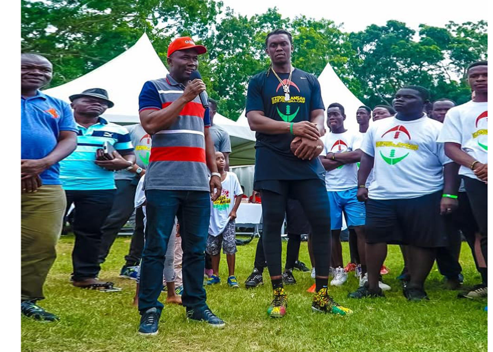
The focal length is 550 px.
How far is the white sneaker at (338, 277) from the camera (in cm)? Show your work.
Opposite edges: (339, 267), (339, 286)
Actual span parallel to the image plane ≈ 22.4 cm
Apparent span = 286 − 267 = 19 px
Distance from the camera = focal length × actual span ÷ apparent span = 550 × 22.4 ÷ 19 = 648.4 cm
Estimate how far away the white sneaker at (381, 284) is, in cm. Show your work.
Opposite edges: (358, 280), (391, 287)
Actual span parallel to the image plane ≈ 35.3 cm
Apparent span = √((391 − 358)² + (287 − 280)²) = 34 px
Distance from the camera = focal length × actual span ÷ apparent span = 550 × 35.3 ÷ 34 = 571.0 cm
